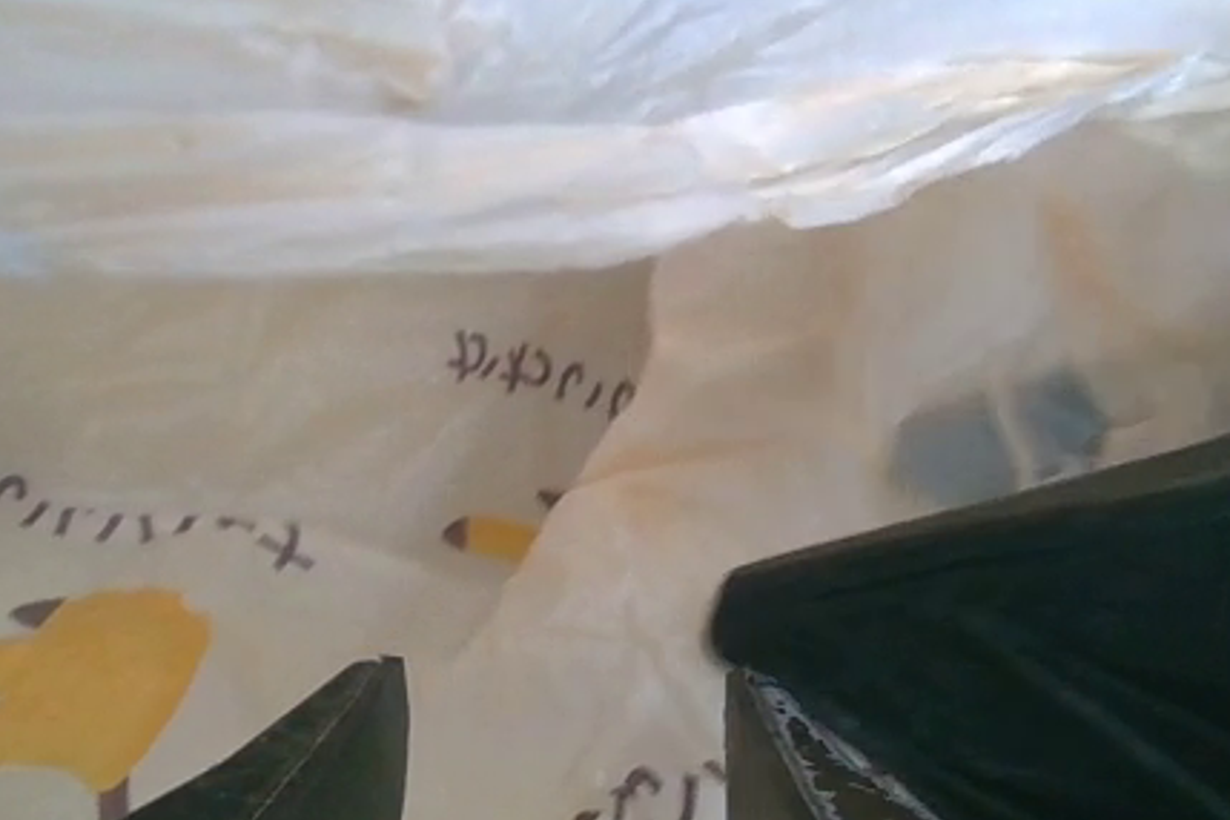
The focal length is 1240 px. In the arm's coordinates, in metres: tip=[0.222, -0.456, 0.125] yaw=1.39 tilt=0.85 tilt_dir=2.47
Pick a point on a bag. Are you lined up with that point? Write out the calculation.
Bag: pixel (121, 210)
Spot straight below the gripper: (320, 562)
Offset right in the picture ≈ -0.034 m
Offset up in the picture ≈ 0.066 m
Picture right, in the arm's axes = (cos(yaw), sin(yaw)) = (cos(1.39), sin(1.39)) = (0.180, 0.984)
Picture up, in the arm's axes = (-sin(yaw), cos(yaw)) = (-0.984, 0.180)
Move = offset right * picture right + offset up * picture up = -0.034 * (0.180, 0.984) + 0.066 * (-0.984, 0.180) = (-0.071, -0.022) m
New position = tip + move = (0.222, -0.456) + (-0.071, -0.022) = (0.151, -0.478) m
Length of the move = sqrt((-0.071)^2 + (-0.022)^2) = 0.074 m
Lined up (within 0.02 m)? 0.074 >= 0.02, so no
